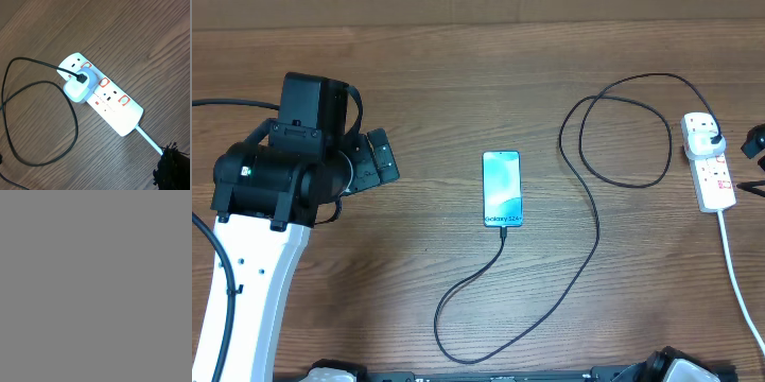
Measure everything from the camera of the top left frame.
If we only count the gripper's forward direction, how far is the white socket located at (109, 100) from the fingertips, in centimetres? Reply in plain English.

Along the gripper's pointing direction, the white socket located at (109, 100) lies ahead of the fingertips by 22.7 centimetres.

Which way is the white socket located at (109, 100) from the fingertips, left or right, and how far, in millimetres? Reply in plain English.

Centering the tool tip on the white socket located at (109, 100) calls for a sideways translation of 58 millimetres right.

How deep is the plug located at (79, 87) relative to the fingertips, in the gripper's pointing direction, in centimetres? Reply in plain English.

The plug located at (79, 87) lies ahead of the gripper tips, along the gripper axis, by 23.0 centimetres.

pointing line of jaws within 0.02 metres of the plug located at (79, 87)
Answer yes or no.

No.

